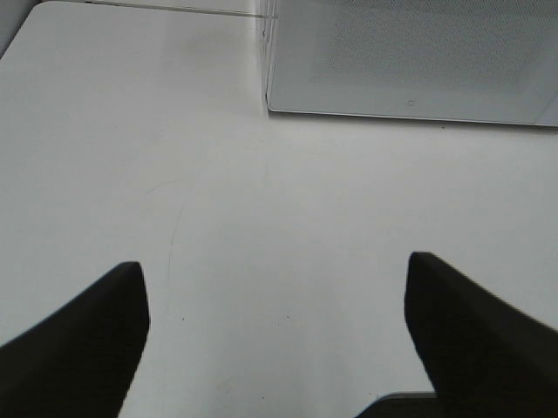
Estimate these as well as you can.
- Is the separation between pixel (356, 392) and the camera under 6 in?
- no
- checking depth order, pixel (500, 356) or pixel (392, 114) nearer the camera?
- pixel (500, 356)
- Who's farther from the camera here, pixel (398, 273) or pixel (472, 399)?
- pixel (398, 273)
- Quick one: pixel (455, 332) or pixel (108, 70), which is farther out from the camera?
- pixel (108, 70)
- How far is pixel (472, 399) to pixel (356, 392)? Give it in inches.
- approximately 10.8 in
